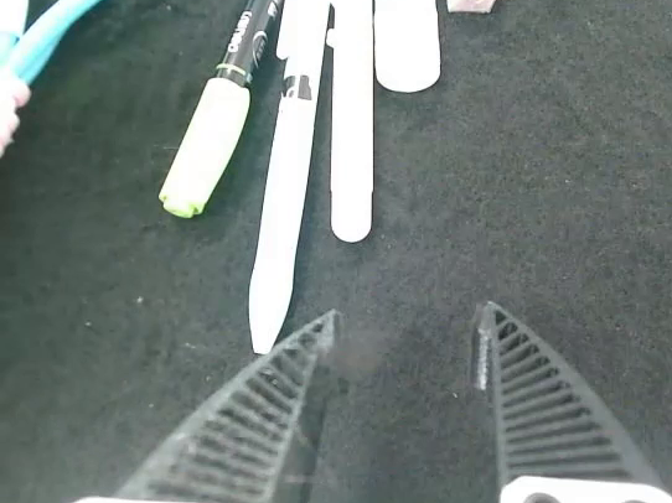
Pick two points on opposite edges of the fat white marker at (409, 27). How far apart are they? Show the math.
Real size ≈ 2.0 cm
Edge pixels: (375, 27), (438, 27)
Apparent size = 438 - 375 = 63 px
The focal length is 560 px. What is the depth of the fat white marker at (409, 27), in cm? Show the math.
Depth = focal length * real size / apparent size = 560 * 2.0 / 63 = 17.8 cm
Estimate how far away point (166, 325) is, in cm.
15.2
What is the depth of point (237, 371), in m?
0.151
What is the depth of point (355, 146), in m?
0.166
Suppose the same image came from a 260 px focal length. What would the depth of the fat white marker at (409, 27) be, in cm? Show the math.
Depth = focal length * real size / apparent size = 260 * 2.0 / 63 = 8.3 cm
